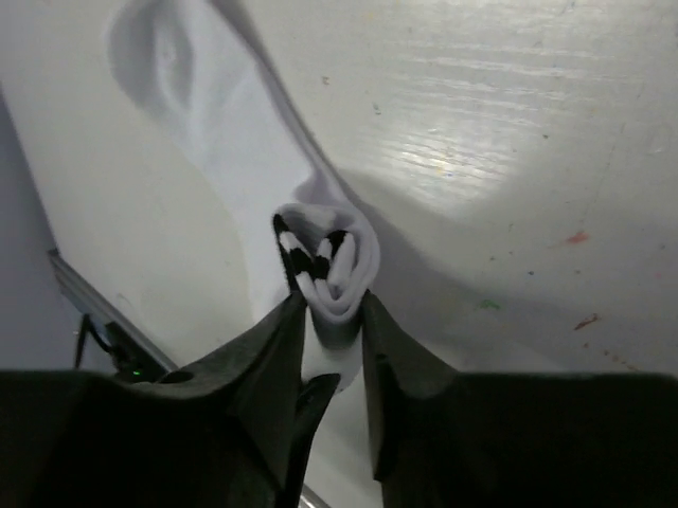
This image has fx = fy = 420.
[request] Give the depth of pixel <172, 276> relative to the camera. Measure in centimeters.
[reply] 33.3 cm
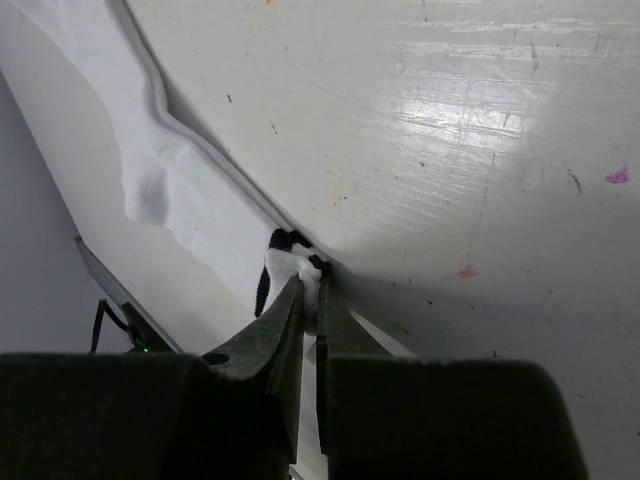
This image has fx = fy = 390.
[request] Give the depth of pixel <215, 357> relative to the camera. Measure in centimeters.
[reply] 7.5 cm
